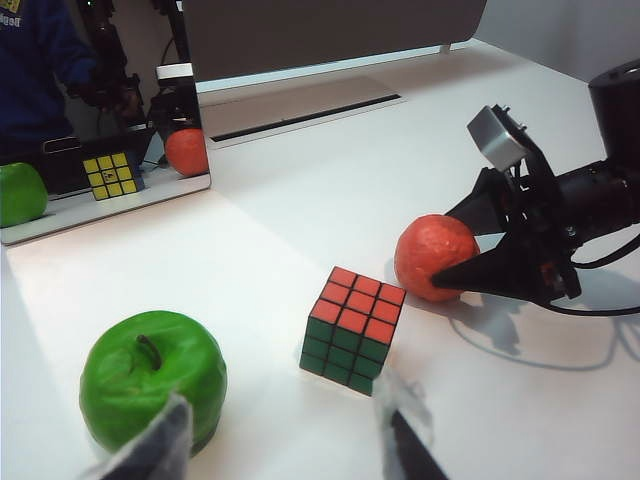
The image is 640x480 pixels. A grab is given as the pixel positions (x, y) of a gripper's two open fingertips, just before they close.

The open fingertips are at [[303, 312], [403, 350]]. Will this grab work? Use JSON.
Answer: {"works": true}

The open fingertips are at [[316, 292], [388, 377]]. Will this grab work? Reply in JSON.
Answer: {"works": true}

